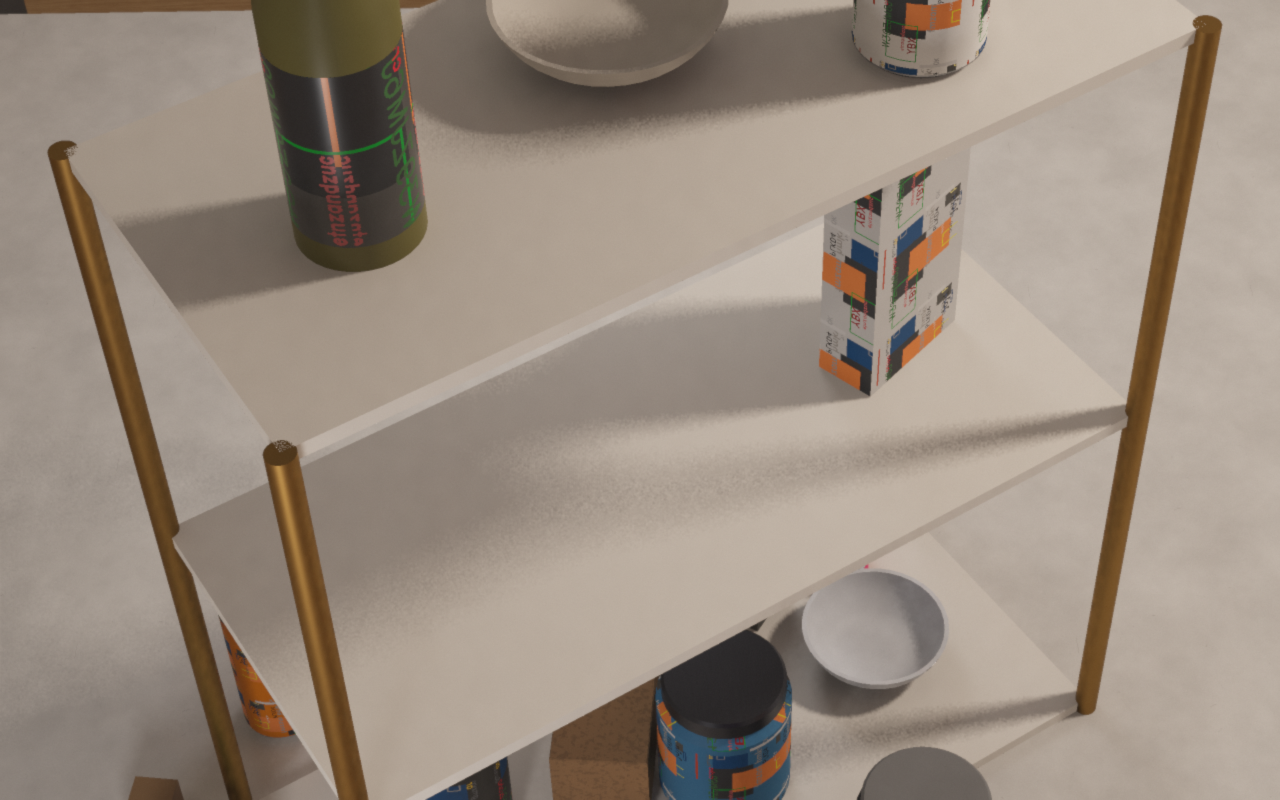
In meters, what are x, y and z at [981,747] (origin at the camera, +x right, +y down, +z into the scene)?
(0.224, 0.228, 1.554)

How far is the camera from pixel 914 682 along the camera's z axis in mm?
1591

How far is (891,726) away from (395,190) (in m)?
0.668

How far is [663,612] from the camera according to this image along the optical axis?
50.51 inches

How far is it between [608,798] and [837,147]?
22.02 inches

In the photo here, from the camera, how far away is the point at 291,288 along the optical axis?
3.476ft

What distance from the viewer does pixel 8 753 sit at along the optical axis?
158.5 centimetres

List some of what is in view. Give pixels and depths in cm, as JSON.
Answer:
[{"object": "box", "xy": [892, 273], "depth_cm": 132.9}]

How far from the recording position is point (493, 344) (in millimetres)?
1031

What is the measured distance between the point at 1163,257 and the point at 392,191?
45.6 cm

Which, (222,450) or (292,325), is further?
(222,450)

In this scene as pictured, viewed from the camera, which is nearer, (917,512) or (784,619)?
(917,512)

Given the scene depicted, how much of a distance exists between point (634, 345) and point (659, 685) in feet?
0.721

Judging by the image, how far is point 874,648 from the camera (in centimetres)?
160.7

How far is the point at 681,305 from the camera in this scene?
1.445 metres

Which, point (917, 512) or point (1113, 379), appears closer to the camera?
point (917, 512)

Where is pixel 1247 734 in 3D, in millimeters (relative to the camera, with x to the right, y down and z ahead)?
(402, 221, 1564)

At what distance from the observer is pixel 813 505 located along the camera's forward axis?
1332 mm
